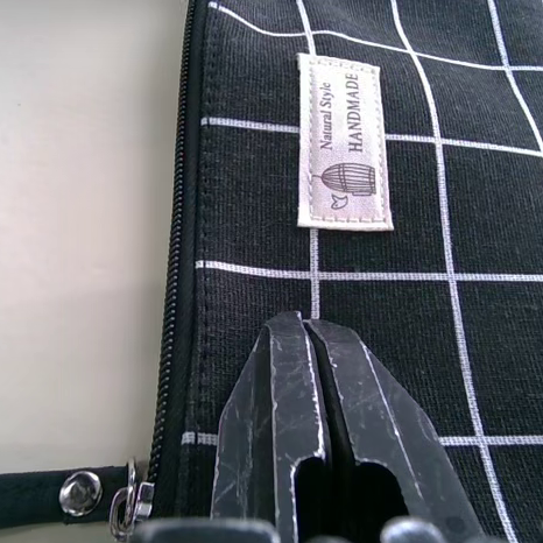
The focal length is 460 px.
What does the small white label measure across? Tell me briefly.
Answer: roughly 2.4 centimeters
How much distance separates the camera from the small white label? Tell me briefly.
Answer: Maybe 12.1 centimeters.
